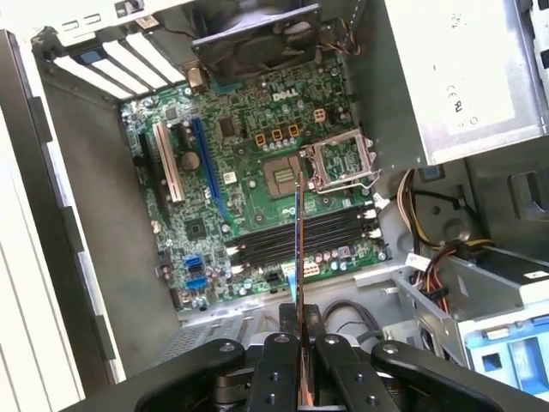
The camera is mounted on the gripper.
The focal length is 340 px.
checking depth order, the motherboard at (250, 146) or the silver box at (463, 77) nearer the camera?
The silver box
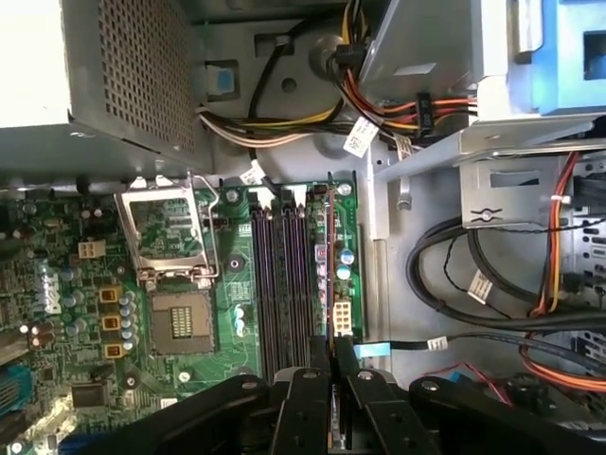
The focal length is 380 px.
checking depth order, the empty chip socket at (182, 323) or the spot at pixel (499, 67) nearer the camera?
The spot at pixel (499, 67)
